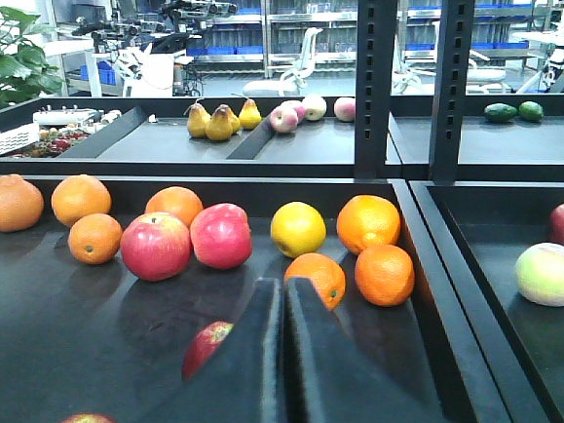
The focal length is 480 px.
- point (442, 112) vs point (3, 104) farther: point (3, 104)
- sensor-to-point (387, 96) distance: 797 millimeters
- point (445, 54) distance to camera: 743 millimeters
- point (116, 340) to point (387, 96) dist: 551 millimeters
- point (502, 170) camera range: 885 millimeters
